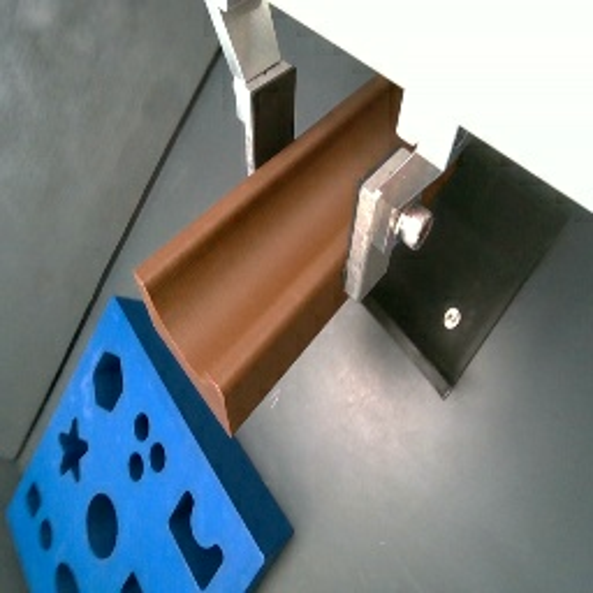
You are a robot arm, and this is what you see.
Input: What depth would a depth sensor at the camera report for the spot at column 353, row 130? Answer in inches. Reply in plain English.
Output: Depth: 6.9 in.
Input: The spot at column 149, row 103 farther than the spot at column 459, row 367 by? Answer in inches. Reply in plain English.
Output: 4.9 in more distance.
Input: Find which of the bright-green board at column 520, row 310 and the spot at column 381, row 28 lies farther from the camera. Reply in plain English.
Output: I don't see any bright-green board in this image.
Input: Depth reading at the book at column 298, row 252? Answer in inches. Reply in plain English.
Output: I don't see the book anywhere in the frame.
